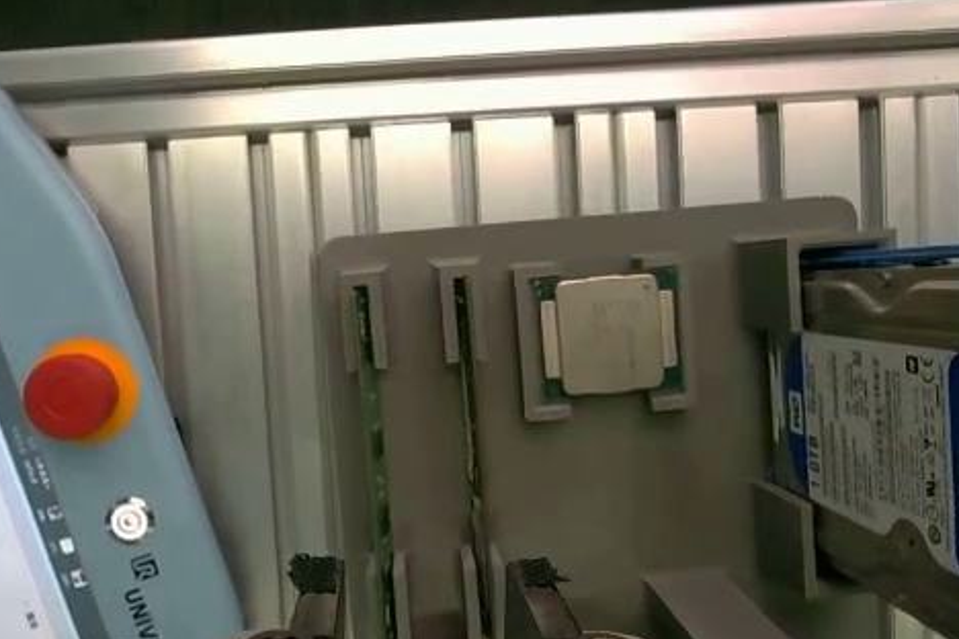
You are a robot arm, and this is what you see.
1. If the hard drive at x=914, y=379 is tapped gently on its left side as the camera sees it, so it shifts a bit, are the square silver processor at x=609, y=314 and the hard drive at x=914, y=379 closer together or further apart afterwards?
further apart
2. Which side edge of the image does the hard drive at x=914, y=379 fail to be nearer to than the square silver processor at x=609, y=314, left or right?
left
